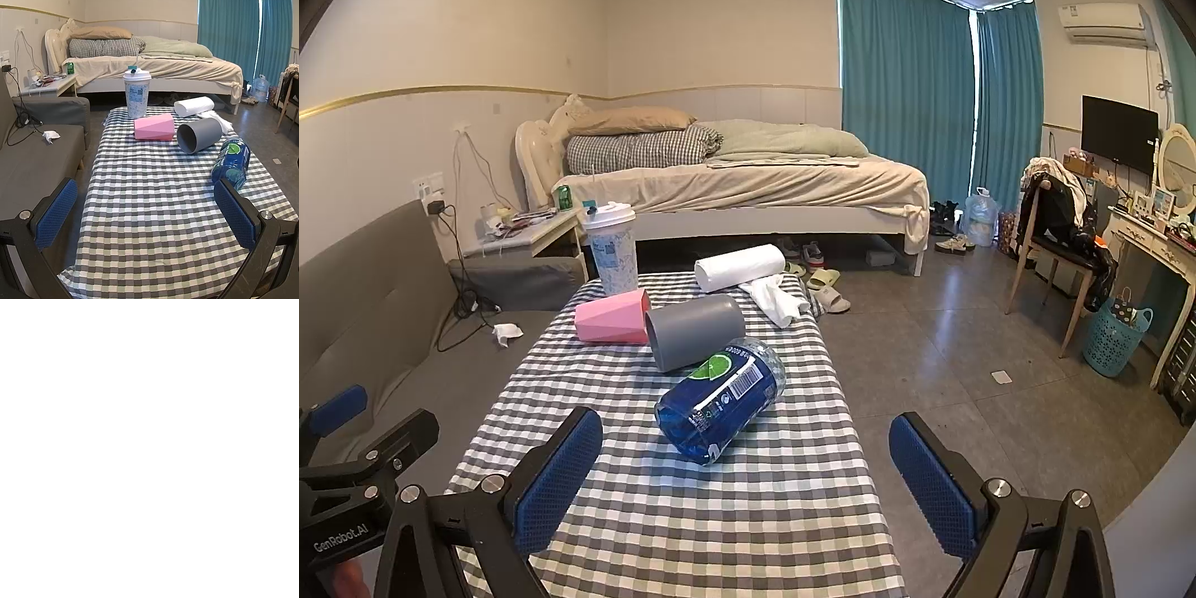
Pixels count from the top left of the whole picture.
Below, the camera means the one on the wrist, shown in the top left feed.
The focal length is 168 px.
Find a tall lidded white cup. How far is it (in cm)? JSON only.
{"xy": [136, 94], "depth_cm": 49.5}
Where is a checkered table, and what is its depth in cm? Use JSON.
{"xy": [151, 204], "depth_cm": 25.9}
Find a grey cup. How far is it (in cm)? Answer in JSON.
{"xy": [198, 134], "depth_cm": 34.9}
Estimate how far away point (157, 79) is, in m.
1.58
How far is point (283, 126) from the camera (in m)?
1.68
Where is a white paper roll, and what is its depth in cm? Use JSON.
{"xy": [194, 106], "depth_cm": 54.5}
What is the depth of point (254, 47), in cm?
284.5
